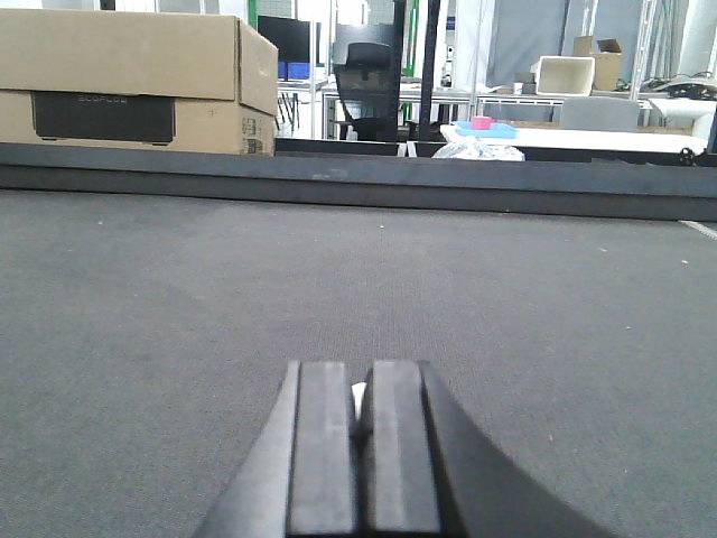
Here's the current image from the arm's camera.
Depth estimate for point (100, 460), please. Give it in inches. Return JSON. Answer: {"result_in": 13.2}
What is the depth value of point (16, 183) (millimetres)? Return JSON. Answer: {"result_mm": 1001}
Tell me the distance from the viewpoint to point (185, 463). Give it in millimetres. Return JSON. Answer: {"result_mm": 334}
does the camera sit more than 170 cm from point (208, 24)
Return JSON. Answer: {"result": false}
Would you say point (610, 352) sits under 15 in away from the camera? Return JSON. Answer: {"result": false}
